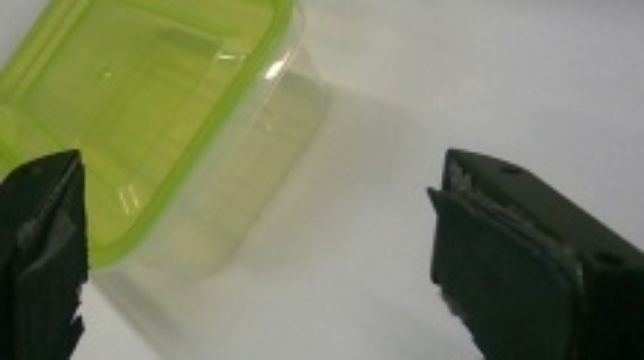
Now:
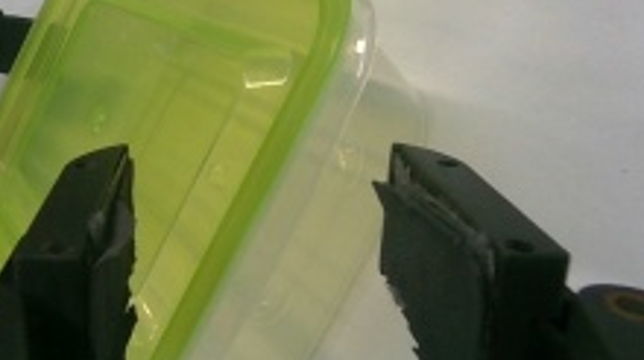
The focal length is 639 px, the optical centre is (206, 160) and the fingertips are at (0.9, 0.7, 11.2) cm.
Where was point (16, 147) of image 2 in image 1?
[20, 95]
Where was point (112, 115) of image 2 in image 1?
[102, 79]
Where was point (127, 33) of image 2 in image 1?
[123, 22]
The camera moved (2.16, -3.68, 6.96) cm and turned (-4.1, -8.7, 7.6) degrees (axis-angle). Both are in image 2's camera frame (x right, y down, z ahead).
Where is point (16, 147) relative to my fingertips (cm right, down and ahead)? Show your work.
Match in image 1: (20, 95)
Lens distortion: small
Without the rotation = (20, 95) rotated by (4.1, 8.7, -7.6) degrees = (111, 70)
Parallax in x = 111 − 16 = 95 px
Pixels from centre = 111 − 206 = -95 px
Depth = (focal length × move right − pixels from centre × move ahead) ÷ parallax = (639 × 2.16 − (-95) × 6.96) ÷ 95 = (1380.24 − (-661.2)) ÷ 95 = 2041.44 ÷ 95 = 21.5 cm
Right of the camera = (x − centre x) × depth ÷ focal length = (16 − 206) × 21.5 ÷ 639 = -6.4 cm
Down from the camera = (y − centre y) × depth ÷ focal length = (147 − 160) × 21.5 ÷ 639 = -0.4 cm
From the fingertips = (right, down, depth) − fingertips = (-6.4, -0.4, 21.5) − (0.9, 0.7, 11.2) = (-7.3, -1.1, 10.3) cm
Between the fingers? no
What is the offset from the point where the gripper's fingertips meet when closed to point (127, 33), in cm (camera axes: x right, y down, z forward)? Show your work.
Match in image 1: (123, 22)
Lens distortion: small
Without the rotation = (123, 22) rotated by (4.1, 8.7, -7.6) degrees = (199, -19)
Parallax in x = 199 − 127 = 72 px
Pixels from centre = 199 − 206 = -7 px
Depth = (focal length × move right − pixels from centre × move ahead) ÷ parallax = (639 × 2.16 − (-7) × 6.96) ÷ 72 = (1380.24 − (-48.72)) ÷ 72 = 1428.96 ÷ 72 = 19.8 cm
Right of the camera = (x − centre x) × depth ÷ focal length = (127 − 206) × 19.8 ÷ 639 = -2.4 cm
Down from the camera = (y − centre y) × depth ÷ focal length = (33 − 160) × 19.8 ÷ 639 = -3.9 cm
From the fingertips = (right, down, depth) − fingertips = (-2.4, -3.9, 19.8) − (0.9, 0.7, 11.2) = (-3.3, -4.6, 8.6) cm
Between the fingers? no
